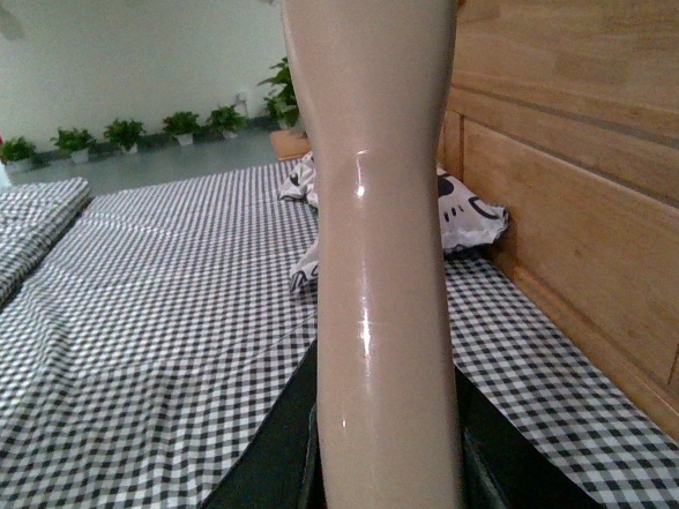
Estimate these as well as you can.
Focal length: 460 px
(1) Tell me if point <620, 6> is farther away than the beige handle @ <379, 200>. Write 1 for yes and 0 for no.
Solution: 1
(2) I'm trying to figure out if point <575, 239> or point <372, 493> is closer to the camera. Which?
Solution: Point <372, 493>
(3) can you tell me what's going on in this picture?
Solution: a glossy beige object with a long, rounded shape is held up close to the camera, with dark gripper parts at the bottom. behind it is a bed with a black and white checked cover, a patterned pillow or cloth, and a wooden headboard or panel on the right. a row of potted green plants sits along the far wall.
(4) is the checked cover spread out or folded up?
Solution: it's spread out over the bed, with a few wrinkles.
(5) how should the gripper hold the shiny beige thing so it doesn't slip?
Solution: keep a firm, even grip on it, since its smooth surface could slide.
